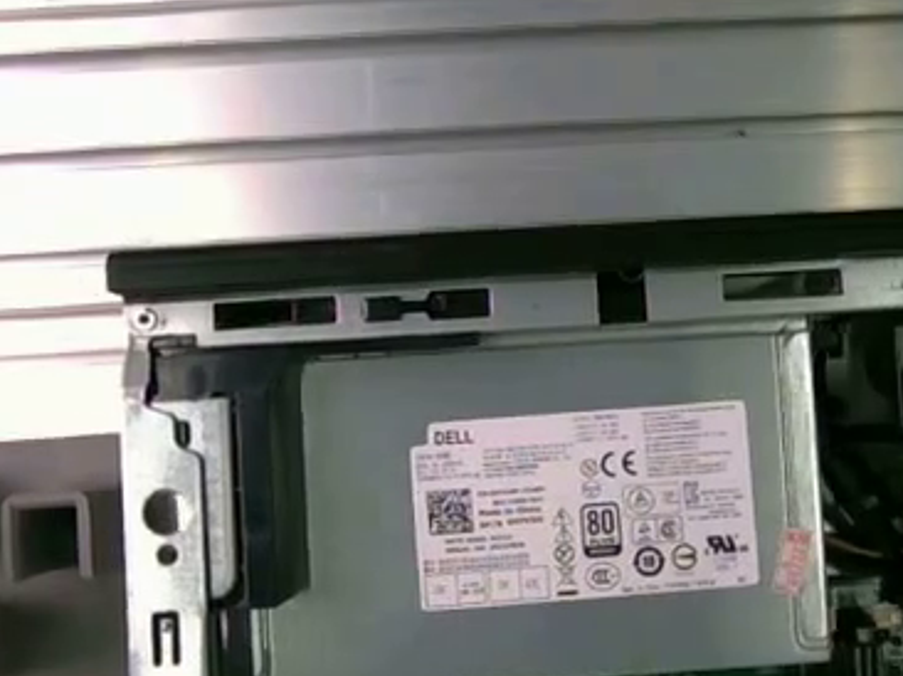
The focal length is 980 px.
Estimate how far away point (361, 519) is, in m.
0.221
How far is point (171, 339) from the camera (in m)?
0.211
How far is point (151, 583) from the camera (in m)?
0.205
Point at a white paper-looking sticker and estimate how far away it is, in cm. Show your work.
Pixel: (590, 507)
Opposite edges: (416, 518), (750, 494)
Span in pixels = sqrt((750 - 416)^2 + (518 - 494)^2) = 335 px
Real span: about 7.6 cm
Depth = focal length * real span / span in pixels = 980 * 7.6 / 335 = 22.2 cm
